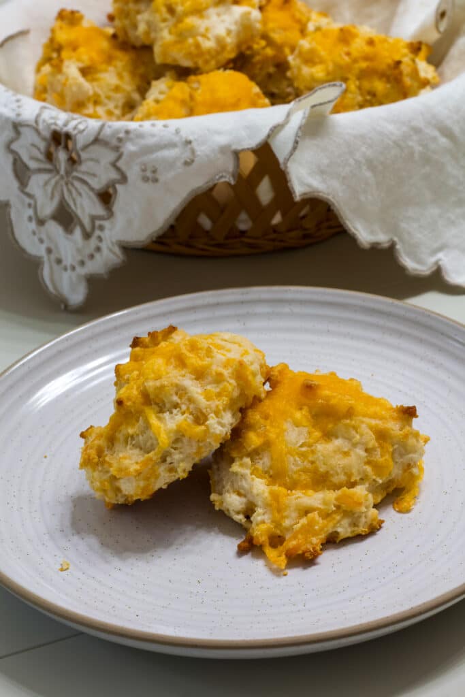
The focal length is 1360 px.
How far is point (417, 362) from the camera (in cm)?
52.9
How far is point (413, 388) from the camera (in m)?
0.52
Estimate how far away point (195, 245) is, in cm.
64.5
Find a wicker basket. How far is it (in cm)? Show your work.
Position in the image: (248, 215)
Opposite edges: (148, 246), (327, 204)
Span in pixels = √((327 - 148)² + (246 - 204)²) = 184 px
Physical span ≈ 8.6 cm
Distance from the camera = focal length · physical span / span in pixels = 1360 · 8.6 / 184 = 63.6 cm
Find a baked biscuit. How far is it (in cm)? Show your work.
Position in the image: (315, 464)
Opposite edges: (216, 508), (415, 414)
Span in pixels = √((415 - 216)² + (508 - 414)²) = 220 px
Physical span ≈ 7.4 cm
Distance from the camera = focal length · physical span / span in pixels = 1360 · 7.4 / 220 = 45.7 cm
